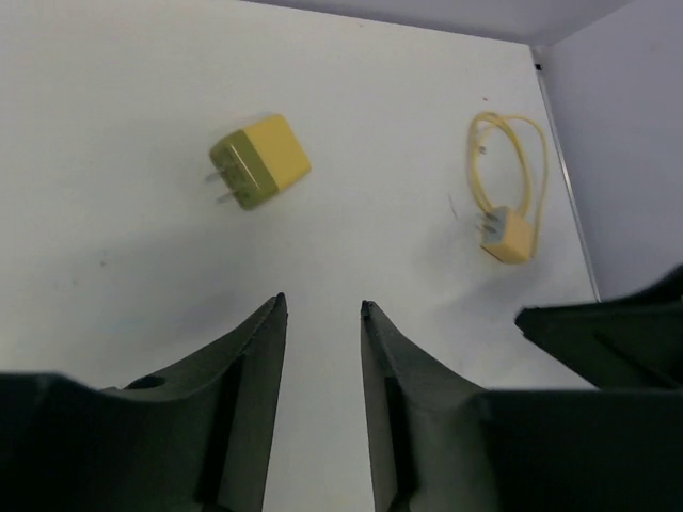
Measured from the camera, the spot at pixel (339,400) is 0.276m away.
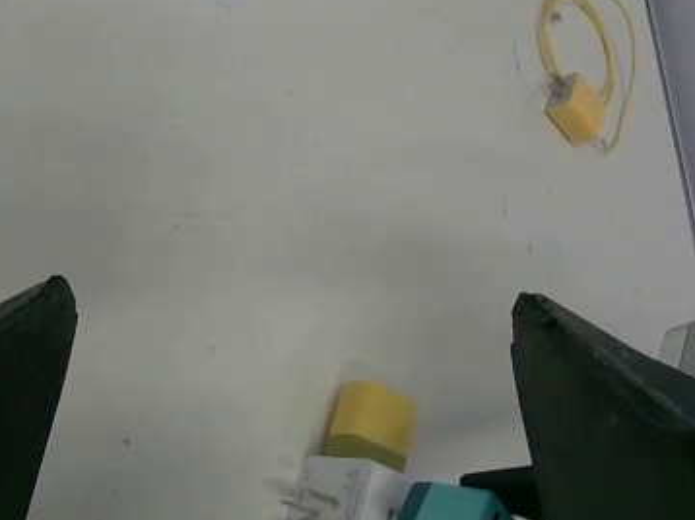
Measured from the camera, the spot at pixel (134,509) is 0.360m away.
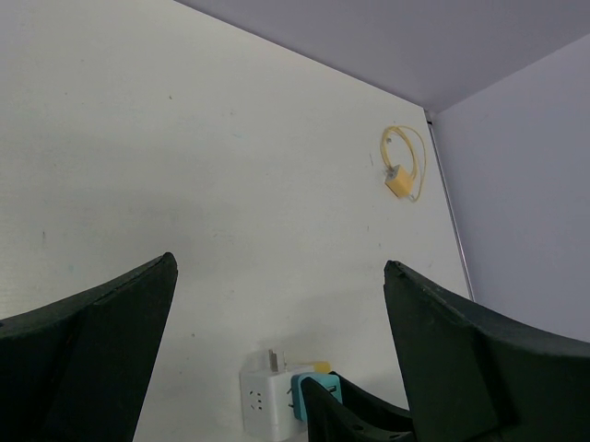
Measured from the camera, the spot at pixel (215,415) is 0.361m away.
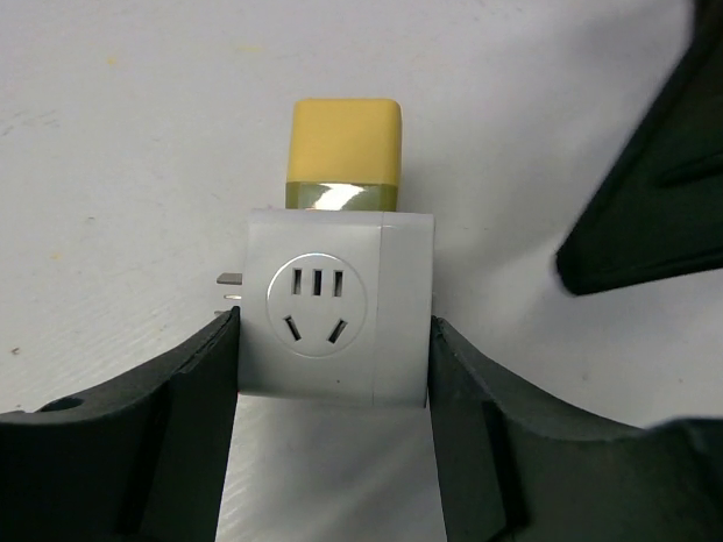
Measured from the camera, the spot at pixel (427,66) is 0.254m away.
